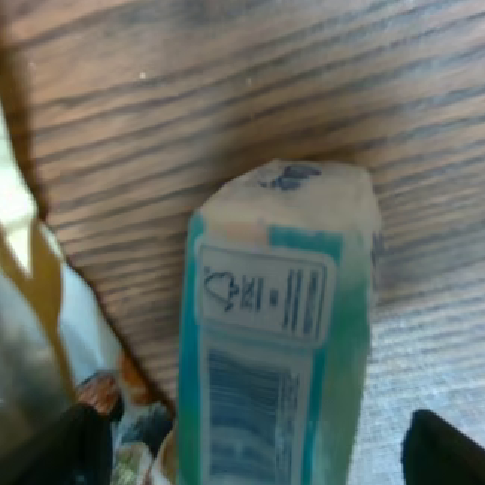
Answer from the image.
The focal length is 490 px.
Operator: What planar move lines the claw up with the teal Kleenex pack, no forward motion? Roughly is fine. Don't use digits.
Robot: right zero inches, up two inches
